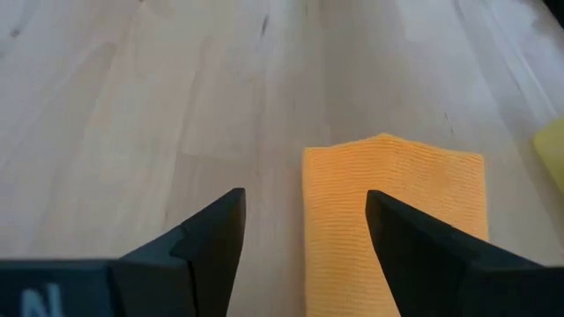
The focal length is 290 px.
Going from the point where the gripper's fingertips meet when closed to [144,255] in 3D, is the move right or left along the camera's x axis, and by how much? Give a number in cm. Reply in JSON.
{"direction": "left", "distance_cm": 3.9}

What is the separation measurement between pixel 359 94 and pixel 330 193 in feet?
0.333

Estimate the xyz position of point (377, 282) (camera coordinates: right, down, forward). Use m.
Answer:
(0.047, 0.061, 0.140)

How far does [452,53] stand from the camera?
29.8 centimetres

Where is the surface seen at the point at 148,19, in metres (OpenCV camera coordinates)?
(-0.089, -0.093, 0.190)

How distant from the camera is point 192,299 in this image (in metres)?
0.062

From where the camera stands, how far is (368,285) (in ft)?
0.455

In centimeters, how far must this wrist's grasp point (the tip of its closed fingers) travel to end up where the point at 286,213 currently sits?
4.9

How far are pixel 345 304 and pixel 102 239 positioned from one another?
0.114 m

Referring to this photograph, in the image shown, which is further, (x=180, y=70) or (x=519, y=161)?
(x=519, y=161)

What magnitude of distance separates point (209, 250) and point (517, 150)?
0.295 meters

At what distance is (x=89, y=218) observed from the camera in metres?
0.126

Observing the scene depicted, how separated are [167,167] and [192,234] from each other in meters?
0.087

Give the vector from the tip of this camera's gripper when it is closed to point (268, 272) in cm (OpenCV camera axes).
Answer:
(-1.7, 3.7, 3.0)

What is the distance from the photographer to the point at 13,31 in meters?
0.156

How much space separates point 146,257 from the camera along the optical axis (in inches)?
2.31

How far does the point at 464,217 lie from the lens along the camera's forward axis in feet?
0.520

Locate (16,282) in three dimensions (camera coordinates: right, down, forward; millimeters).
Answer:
(-32, 15, 34)

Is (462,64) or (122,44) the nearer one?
(122,44)

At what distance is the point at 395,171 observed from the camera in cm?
15.1

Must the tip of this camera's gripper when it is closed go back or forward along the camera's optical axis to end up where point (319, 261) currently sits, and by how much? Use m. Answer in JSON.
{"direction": "forward", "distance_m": 0.033}

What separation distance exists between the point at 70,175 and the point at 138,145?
0.033 meters

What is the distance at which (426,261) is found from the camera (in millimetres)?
70

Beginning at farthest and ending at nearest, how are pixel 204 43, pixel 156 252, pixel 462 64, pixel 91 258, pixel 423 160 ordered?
pixel 462 64 → pixel 204 43 → pixel 423 160 → pixel 91 258 → pixel 156 252

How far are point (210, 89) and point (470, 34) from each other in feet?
1.062

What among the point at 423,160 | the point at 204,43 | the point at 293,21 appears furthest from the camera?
the point at 293,21

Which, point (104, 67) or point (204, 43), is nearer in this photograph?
point (104, 67)
